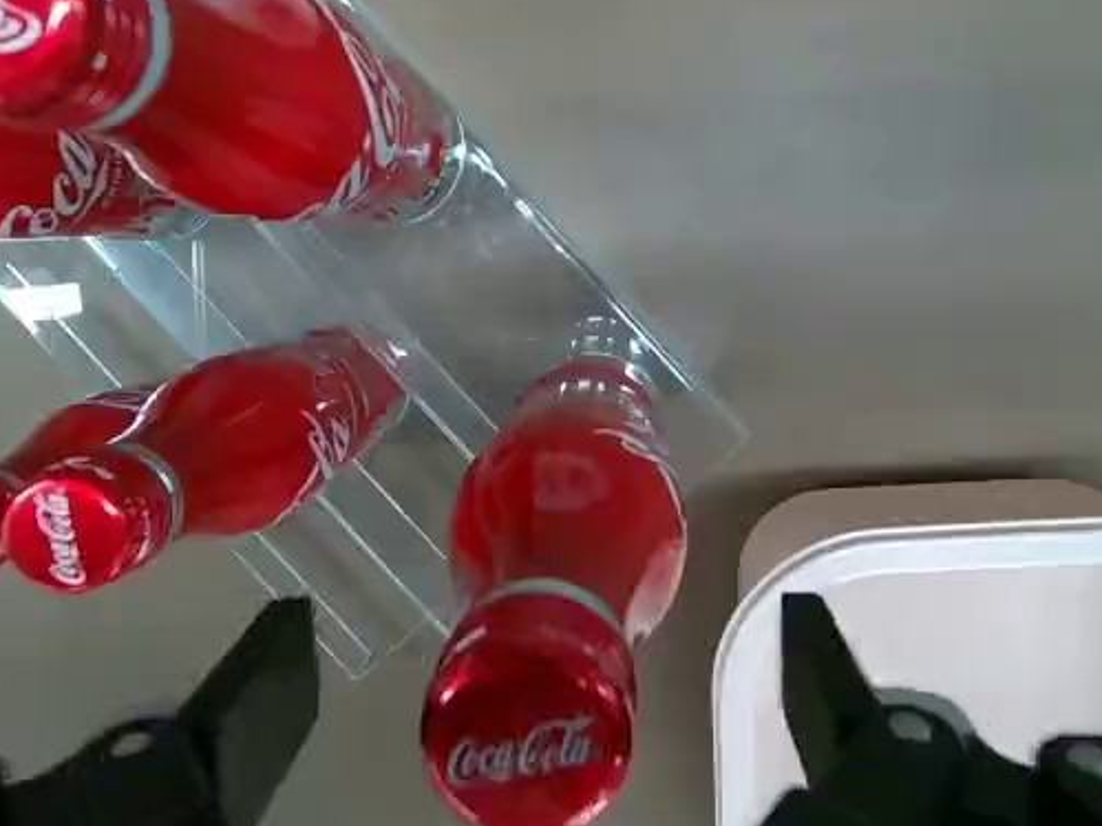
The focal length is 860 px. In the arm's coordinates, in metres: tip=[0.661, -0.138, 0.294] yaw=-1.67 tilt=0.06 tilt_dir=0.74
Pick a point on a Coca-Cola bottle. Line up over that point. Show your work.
Coca-Cola bottle: pixel (555, 590)
Spot straight below the gripper: (554, 605)
Gap right in the picture ≈ 0.003 m
Gap up in the picture ≈ 0.015 m
Picture right, in the arm's axes = (cos(yaw), sin(yaw)) = (cos(-1.67), sin(-1.67)) = (-0.099, -0.995)
Picture up, in the arm's axes = (-sin(yaw), cos(yaw)) = (0.995, -0.099)
Move = gap right × picture right + gap up × picture up = 0.003 × (-0.099, -0.995) + 0.015 × (0.995, -0.099) = (0.015, -0.004) m
Goal = tip + move = (0.661, -0.138) + (0.015, -0.004) = (0.676, -0.142) m
Distance to move = √(0.015² + (-0.004)²) = 0.016 m
Lined up already (within 0.02 m)? 0.016 < 0.02, so yes
